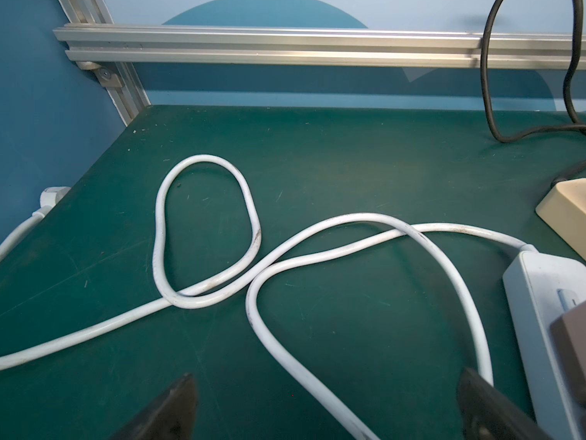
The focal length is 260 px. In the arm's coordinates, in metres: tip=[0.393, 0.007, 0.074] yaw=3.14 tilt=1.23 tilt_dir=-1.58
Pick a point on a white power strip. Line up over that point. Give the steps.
White power strip: pixel (541, 289)
Going straight down, the gripper lands at: (324, 405)
Offset right in the picture ≈ 0.135 m
Offset up in the picture ≈ 0.055 m
Picture right, in the arm's axes = (cos(yaw), sin(yaw)) = (cos(3.14), sin(3.14)) = (-1.000, 0.002)
Picture up, in the arm's axes = (-sin(yaw), cos(yaw)) = (-0.002, -1.000)
Move = offset right * picture right + offset up * picture up = 0.135 * (-1.000, 0.002) + 0.055 * (-0.002, -1.000) = (-0.135, -0.055) m
New position = tip + move = (0.393, 0.007) + (-0.135, -0.055) = (0.258, -0.048) m
Distance to move = sqrt((-0.135)^2 + (-0.055)^2) = 0.146 m
Lined up before moving (within 0.02 m)? 0.146 >= 0.02, so no
